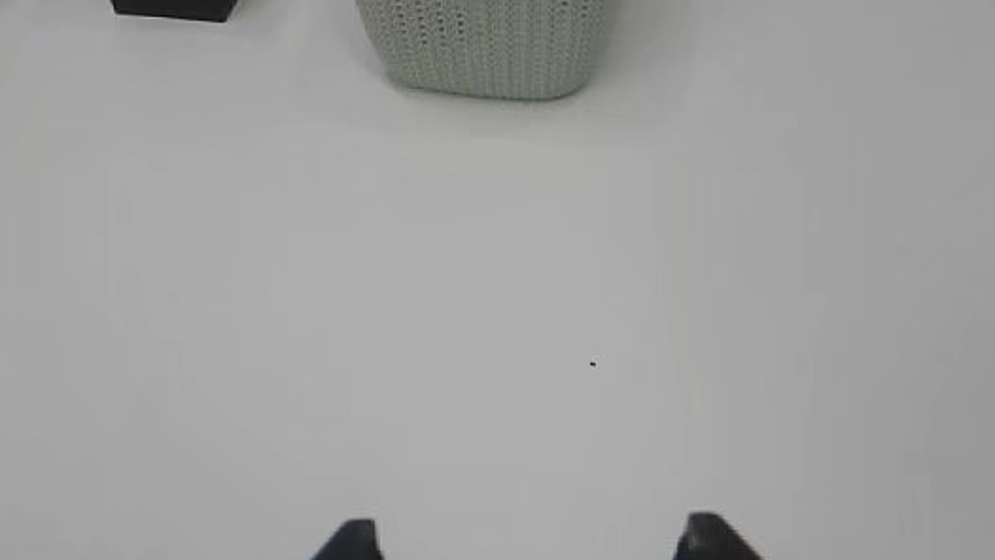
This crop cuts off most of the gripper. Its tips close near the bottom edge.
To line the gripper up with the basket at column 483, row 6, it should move 1 cm to the left and 4 cm up.
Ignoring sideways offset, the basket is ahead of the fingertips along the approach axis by 40 cm.
